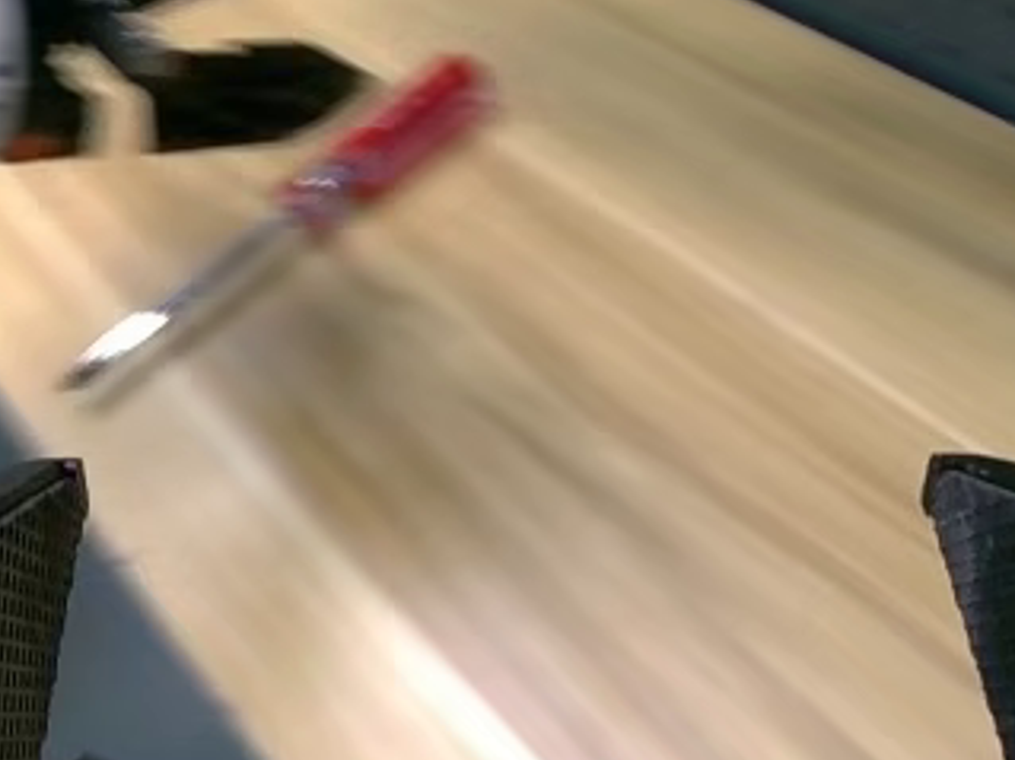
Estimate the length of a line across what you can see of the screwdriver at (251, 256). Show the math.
Actual span ≈ 16.1 cm
Opposite edges: (119, 363), (481, 72)
Span in the image = √((481 - 119)² + (363 - 72)²) = 464 px
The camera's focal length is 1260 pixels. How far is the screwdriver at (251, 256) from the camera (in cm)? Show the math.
Depth = focal length × actual span / span in the image = 1260 × 16.1 / 464 = 43.7 cm
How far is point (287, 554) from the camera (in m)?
0.366
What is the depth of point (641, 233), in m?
0.392
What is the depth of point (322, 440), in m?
0.385
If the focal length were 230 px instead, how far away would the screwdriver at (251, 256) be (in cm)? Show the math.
Depth = focal length × actual span / span in the image = 230 × 16.1 / 464 = 8.0 cm
